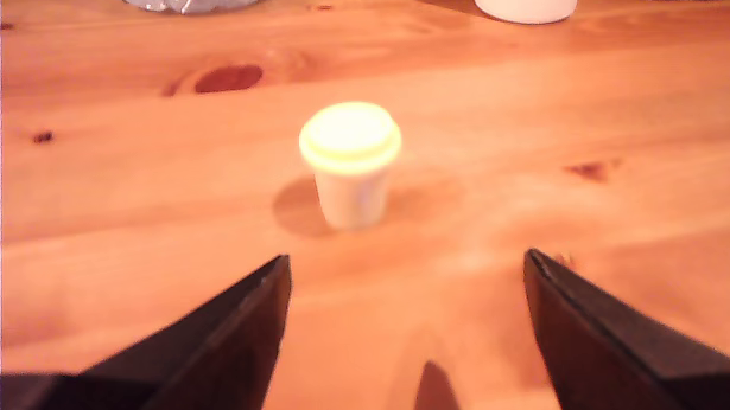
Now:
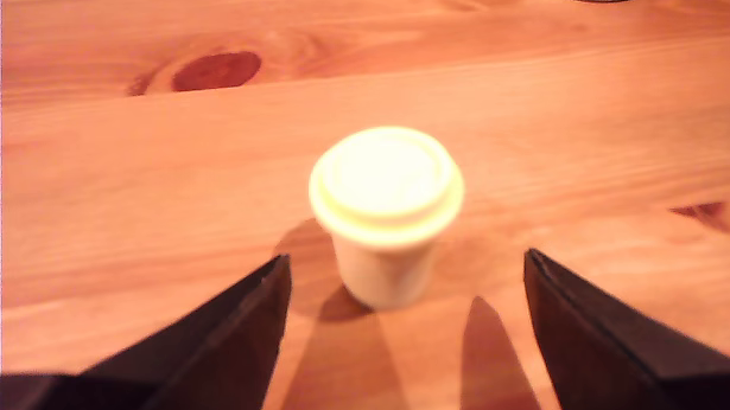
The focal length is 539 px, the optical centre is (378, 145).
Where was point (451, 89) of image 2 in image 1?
[409, 89]
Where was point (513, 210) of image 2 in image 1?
[448, 169]
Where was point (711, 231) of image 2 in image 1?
[588, 181]
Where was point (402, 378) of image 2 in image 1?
[363, 269]
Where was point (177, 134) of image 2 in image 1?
[200, 123]
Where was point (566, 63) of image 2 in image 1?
[499, 70]
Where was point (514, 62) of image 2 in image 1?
[459, 70]
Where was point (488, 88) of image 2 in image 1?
[437, 88]
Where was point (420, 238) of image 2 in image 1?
[370, 167]
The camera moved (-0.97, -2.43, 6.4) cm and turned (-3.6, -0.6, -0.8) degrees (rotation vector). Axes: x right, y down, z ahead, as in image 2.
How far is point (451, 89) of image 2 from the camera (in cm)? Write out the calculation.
In image 1: (409, 89)
Lens distortion: small
With the camera's turn undone = (409, 89) rotated by (3.6, 0.6, 0.8) degrees = (416, 55)
Disparity in x = 416 - 451 = -35 px
Pixels from centre = 416 - 378 = 38 px
Depth = (focal length · move right - pixels from centre · move ahead) / disparity = (539 · (-0.97) - 38 · 6.4) / (-35) = (-522.83 - 243.2) / (-35) = -766.03 / (-35) = 21.9 cm
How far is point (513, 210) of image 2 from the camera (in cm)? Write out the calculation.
In image 1: (448, 169)
Lens distortion: small
With the camera's turn undone = (448, 169) rotated by (3.6, 0.6, 0.8) degrees = (454, 136)
Disparity in y = 136 - 210 = -74 px
Pixels from centre = 136 - 145 = -9 px
Depth = (focal length · move down - pixels from centre · move ahead) / disparity = (539 · (-2.43) - (-9) · 6.4) / (-74) = (-1309.77 - (-57.6)) / (-74) = -1252.17 / (-74) = 16.9 cm
